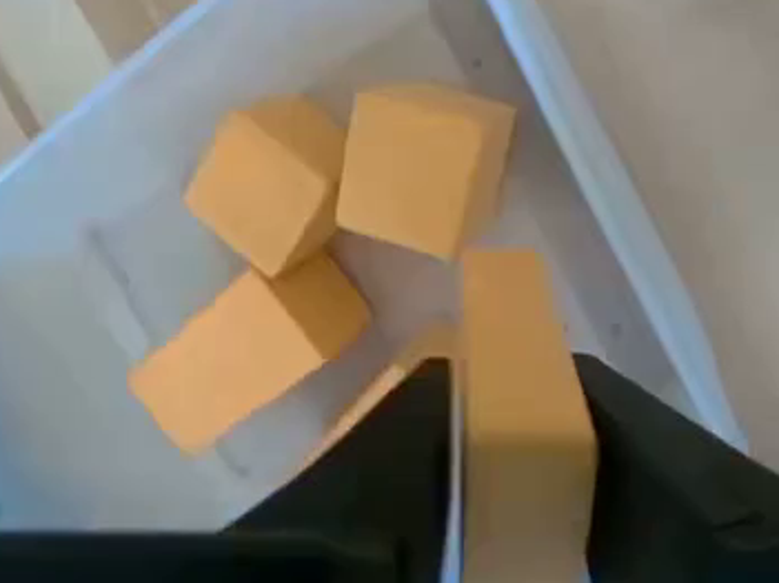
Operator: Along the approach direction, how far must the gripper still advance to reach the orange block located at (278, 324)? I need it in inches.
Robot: about 2.5 inches
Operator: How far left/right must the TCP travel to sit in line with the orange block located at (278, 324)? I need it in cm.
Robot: left by 4.9 centimetres
